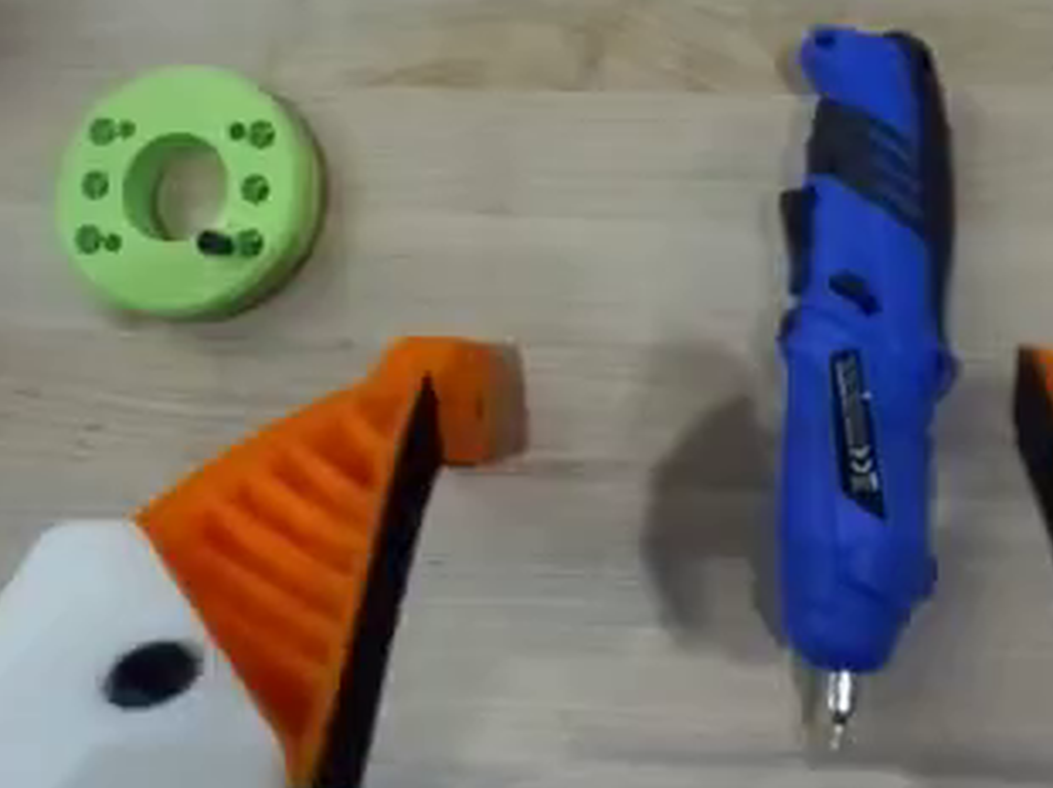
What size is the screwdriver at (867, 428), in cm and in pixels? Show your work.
Actual size ≈ 19.8 cm
Endpoints: (867, 35), (867, 674)
Size in the image = 674 - 35 = 639 px
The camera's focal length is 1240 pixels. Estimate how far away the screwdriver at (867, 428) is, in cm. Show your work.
Depth = focal length × actual size / size in the image = 1240 × 19.8 / 639 = 38.4 cm
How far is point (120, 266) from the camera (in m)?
0.421
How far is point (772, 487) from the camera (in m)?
0.414
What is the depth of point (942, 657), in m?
0.403
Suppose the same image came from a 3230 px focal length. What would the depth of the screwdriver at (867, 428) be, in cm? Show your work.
Depth = focal length × actual size / size in the image = 3230 × 19.8 / 639 = 100.1 cm
